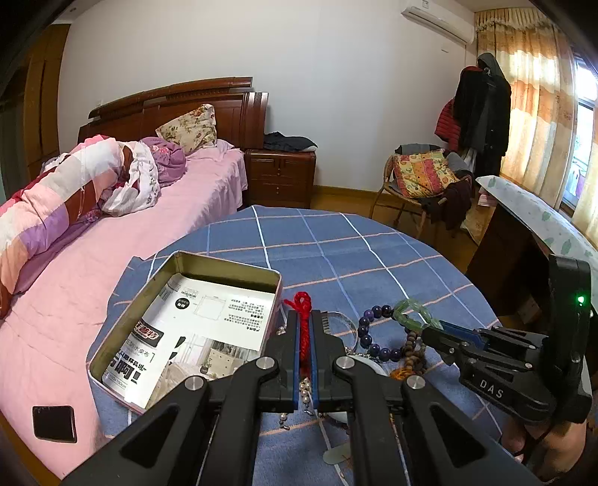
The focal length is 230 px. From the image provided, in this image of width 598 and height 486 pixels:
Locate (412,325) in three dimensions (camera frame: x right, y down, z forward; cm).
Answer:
(10.7, 6.5, 19.6)

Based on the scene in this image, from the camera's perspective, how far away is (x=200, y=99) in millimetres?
1375

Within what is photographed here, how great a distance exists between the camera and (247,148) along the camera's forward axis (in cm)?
160.2

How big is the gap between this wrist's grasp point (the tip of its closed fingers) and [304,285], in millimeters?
187

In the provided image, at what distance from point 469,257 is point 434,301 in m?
1.771

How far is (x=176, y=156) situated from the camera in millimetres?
1004

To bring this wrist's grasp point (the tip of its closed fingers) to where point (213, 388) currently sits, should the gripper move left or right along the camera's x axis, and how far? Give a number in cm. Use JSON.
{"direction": "left", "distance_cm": 3.0}

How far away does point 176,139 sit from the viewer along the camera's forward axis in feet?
4.266

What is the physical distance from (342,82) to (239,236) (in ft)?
6.333

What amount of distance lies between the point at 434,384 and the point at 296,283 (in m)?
0.224

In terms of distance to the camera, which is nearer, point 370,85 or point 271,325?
point 271,325

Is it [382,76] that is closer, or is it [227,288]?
[227,288]

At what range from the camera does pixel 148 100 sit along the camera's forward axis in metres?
1.312

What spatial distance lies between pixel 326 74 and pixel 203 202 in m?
1.585

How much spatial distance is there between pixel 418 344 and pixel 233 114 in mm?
1840

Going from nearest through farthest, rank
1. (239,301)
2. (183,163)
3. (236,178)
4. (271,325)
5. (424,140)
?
(271,325) < (239,301) < (183,163) < (236,178) < (424,140)

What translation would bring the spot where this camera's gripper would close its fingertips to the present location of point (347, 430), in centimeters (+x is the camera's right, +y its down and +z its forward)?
(4.2, 12.4, 3.5)

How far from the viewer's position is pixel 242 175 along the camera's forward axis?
1.477 meters

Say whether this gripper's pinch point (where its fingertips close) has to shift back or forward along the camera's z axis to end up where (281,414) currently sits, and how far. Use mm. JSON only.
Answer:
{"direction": "forward", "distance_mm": 44}

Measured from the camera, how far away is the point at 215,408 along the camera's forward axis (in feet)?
0.203

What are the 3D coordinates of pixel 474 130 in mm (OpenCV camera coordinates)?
(1316, -967, 1169)

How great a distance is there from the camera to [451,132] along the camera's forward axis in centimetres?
142.5

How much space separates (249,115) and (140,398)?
1816mm

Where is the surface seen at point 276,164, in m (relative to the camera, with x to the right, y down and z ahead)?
(-0.181, -0.691, 1.595)

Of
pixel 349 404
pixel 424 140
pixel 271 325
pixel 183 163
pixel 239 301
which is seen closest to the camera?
pixel 349 404

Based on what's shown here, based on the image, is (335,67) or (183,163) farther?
(335,67)

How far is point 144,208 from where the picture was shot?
2.468ft
